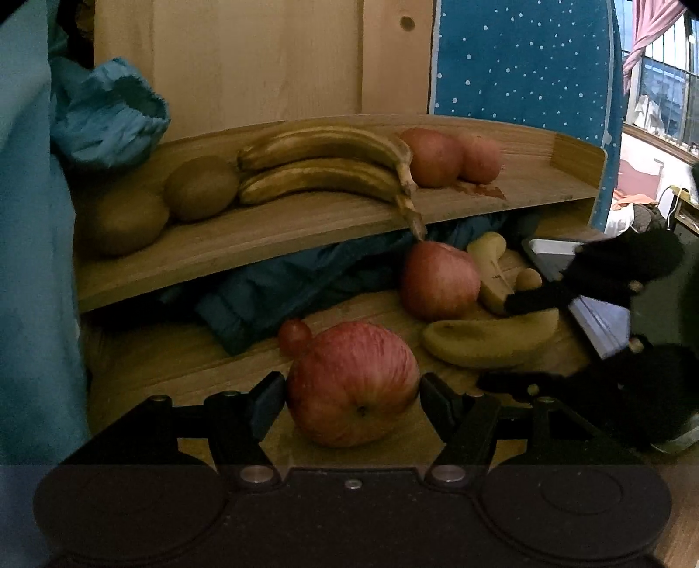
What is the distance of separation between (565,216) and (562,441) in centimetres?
53.1

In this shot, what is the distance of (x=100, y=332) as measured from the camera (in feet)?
0.674

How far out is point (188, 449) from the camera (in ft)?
0.524

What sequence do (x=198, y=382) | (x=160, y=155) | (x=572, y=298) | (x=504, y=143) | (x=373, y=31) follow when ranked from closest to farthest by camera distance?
(x=572, y=298)
(x=198, y=382)
(x=160, y=155)
(x=373, y=31)
(x=504, y=143)

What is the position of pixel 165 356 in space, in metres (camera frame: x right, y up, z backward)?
(-0.141, -0.042, -0.216)

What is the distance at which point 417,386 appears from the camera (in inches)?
5.84

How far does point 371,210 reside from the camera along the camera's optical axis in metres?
0.260

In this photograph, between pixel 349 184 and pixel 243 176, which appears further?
pixel 349 184

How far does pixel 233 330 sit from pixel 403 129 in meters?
0.268

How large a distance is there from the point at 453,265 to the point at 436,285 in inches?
0.79

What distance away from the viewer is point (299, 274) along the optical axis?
0.228 metres

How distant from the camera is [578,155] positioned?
414mm

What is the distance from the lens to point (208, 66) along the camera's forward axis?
0.722 ft

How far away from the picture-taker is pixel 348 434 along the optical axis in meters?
0.141

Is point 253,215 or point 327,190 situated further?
point 327,190

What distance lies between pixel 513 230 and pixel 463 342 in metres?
0.220

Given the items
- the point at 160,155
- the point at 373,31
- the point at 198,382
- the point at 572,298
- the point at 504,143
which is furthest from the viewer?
the point at 504,143

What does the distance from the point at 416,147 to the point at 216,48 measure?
0.708 ft

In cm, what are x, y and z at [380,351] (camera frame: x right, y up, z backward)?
(1.3, -2.3, -14.4)

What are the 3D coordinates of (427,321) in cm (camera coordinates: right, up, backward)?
(5.9, -1.6, -24.9)

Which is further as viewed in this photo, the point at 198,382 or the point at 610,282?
the point at 198,382

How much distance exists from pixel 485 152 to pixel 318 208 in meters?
0.199

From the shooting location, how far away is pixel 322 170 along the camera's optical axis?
272 millimetres
